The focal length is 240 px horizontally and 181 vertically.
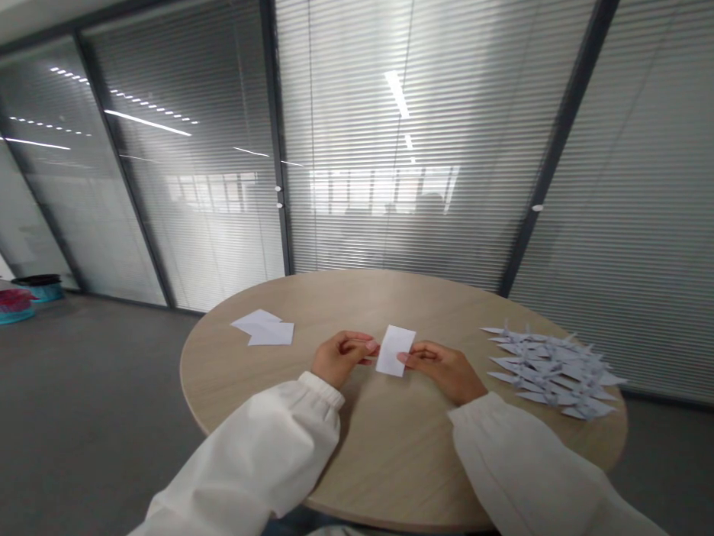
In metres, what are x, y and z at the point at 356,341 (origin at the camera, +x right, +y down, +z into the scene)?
(-0.002, 0.150, 0.376)

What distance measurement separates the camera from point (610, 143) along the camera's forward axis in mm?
948

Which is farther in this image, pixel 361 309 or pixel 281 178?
pixel 281 178

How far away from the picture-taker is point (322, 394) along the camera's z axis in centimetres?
28.0

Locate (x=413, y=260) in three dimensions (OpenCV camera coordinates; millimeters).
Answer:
(473, -82, 2151)

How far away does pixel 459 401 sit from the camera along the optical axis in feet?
1.00

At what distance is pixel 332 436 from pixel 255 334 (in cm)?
30.9

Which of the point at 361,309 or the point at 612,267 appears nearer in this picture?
the point at 361,309

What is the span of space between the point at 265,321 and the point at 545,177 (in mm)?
1178

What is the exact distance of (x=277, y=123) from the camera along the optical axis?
109.2 centimetres

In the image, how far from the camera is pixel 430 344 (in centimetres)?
36.5

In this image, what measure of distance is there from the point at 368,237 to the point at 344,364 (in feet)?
8.51

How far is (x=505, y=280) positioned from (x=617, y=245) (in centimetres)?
40.3

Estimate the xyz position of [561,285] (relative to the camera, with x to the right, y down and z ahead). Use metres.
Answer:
(0.851, 0.098, 1.112)

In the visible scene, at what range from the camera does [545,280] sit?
3.697 ft

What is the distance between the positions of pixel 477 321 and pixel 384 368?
0.36 metres

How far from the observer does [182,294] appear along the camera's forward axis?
6.647ft

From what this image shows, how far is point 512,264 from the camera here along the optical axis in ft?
3.75

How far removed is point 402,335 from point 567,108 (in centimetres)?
113.5

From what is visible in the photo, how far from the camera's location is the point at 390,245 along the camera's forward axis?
247.9cm
